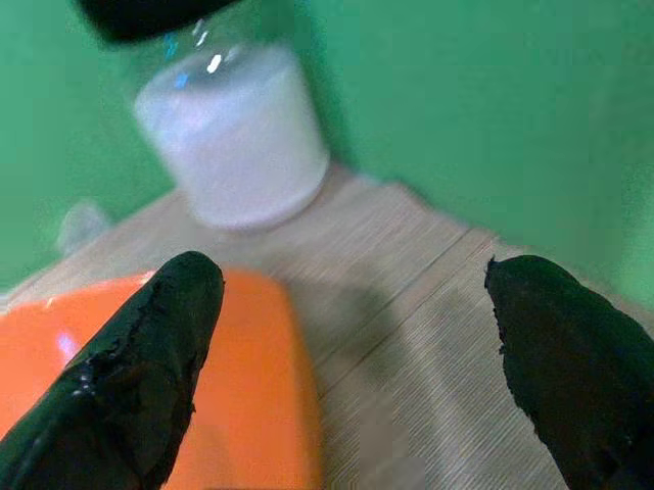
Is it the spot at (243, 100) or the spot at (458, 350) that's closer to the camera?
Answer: the spot at (458, 350)
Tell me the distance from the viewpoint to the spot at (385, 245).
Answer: around 241 mm
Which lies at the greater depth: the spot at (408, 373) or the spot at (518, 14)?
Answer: the spot at (408, 373)
